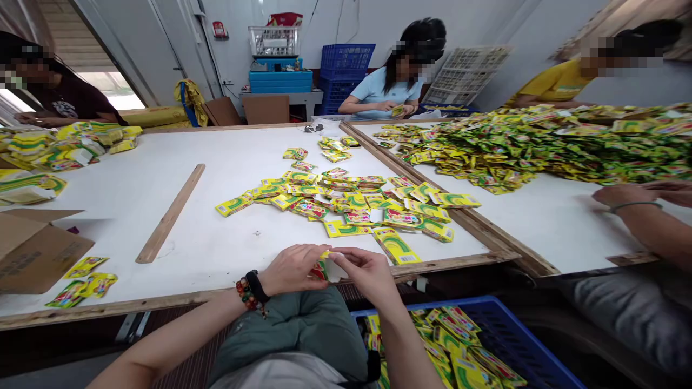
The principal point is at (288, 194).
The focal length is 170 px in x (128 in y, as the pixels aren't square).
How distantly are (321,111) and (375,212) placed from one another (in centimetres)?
258.1

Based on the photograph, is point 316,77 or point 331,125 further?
point 316,77

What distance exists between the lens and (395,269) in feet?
1.186

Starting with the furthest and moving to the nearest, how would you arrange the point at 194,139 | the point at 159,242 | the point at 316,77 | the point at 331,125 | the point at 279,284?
the point at 316,77, the point at 331,125, the point at 194,139, the point at 159,242, the point at 279,284

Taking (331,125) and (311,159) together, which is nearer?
(311,159)

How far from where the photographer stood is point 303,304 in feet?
1.631

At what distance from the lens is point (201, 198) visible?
578mm

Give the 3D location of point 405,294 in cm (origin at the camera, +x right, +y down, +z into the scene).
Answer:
(63.2, 71.6, 90.9)

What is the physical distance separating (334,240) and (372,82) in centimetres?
127.6

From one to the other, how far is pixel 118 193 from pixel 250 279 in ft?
2.064

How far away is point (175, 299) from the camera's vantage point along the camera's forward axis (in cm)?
32.1

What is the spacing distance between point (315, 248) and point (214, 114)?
2.444 metres

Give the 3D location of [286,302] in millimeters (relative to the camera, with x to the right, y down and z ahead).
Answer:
(-6, 381, 450)

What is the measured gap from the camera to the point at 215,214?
51.5 cm

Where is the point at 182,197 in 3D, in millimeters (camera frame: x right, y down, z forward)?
(-352, 15, 564)

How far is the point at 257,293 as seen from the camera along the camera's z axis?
10.87 inches

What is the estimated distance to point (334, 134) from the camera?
1.021 metres

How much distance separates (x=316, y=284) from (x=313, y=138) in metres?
0.901

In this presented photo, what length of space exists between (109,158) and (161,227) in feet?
2.282

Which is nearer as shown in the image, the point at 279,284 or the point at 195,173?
the point at 279,284

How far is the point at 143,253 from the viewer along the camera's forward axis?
15.61 inches

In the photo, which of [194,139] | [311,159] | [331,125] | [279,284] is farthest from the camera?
[331,125]

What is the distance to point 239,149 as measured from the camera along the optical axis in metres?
0.840
